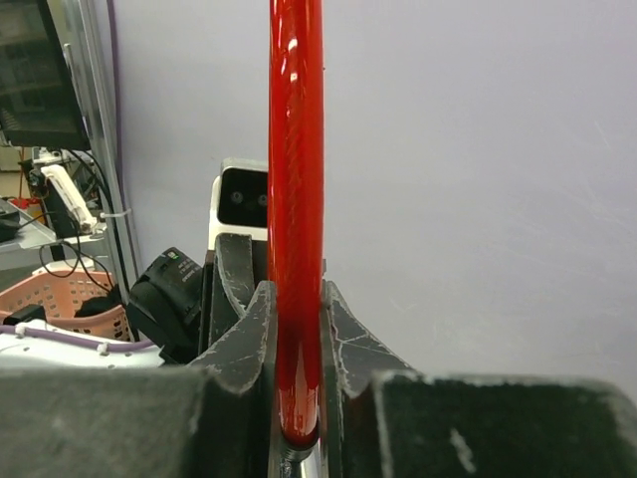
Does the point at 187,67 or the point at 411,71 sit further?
the point at 187,67

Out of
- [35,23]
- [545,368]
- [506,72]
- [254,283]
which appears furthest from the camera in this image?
[545,368]

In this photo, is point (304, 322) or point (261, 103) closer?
point (304, 322)

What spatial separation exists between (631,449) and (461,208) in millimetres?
592

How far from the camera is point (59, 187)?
3.890ft

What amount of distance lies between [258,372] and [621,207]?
62.8cm

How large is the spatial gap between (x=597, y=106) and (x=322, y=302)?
550 millimetres

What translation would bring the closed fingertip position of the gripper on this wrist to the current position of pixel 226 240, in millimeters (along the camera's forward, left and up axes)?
(112, 51, 16)

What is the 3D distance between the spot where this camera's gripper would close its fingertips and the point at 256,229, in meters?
0.141

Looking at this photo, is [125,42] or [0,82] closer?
[125,42]

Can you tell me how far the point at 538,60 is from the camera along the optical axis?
515 millimetres

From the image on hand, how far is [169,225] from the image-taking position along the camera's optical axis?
2.275ft

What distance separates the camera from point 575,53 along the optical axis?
0.506 m

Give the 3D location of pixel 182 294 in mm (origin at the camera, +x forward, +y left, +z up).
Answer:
(326, 104, -42)

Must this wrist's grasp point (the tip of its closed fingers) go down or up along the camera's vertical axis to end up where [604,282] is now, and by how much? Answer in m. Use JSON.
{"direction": "down", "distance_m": 0.042}

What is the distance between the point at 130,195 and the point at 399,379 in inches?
28.83

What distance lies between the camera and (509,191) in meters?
0.575

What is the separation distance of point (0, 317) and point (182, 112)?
51.6 cm

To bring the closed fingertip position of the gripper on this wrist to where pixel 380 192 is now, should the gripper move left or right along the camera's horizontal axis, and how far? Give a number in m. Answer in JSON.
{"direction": "right", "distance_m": 0.092}

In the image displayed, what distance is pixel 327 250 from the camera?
2.147ft

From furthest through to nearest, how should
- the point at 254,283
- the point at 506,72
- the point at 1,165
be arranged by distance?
the point at 1,165 > the point at 506,72 > the point at 254,283

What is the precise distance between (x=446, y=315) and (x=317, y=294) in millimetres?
581

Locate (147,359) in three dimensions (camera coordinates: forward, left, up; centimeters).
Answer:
(38.1, 15.4, -10.9)

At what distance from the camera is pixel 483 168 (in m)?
0.570

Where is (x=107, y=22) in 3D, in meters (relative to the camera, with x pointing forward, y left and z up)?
(0.606, 0.303, 0.311)

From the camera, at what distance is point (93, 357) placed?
1.257 feet

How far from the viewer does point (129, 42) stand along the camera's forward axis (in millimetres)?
608
